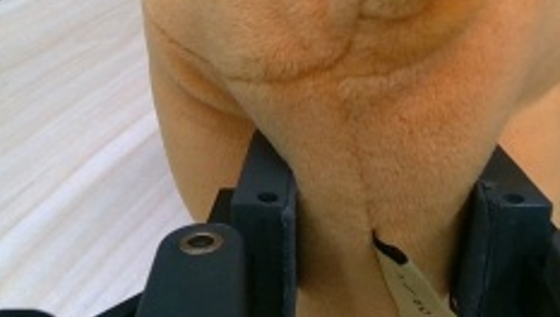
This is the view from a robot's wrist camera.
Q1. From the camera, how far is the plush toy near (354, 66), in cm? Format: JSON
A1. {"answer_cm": 7.6}

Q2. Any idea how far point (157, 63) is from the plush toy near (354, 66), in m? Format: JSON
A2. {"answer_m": 0.041}

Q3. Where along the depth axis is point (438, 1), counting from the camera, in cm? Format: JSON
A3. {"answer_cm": 7.1}

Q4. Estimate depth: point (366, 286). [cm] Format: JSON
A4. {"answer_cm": 9.3}

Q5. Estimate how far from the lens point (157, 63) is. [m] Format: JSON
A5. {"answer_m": 0.098}

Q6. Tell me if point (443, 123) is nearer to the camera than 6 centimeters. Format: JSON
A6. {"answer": false}

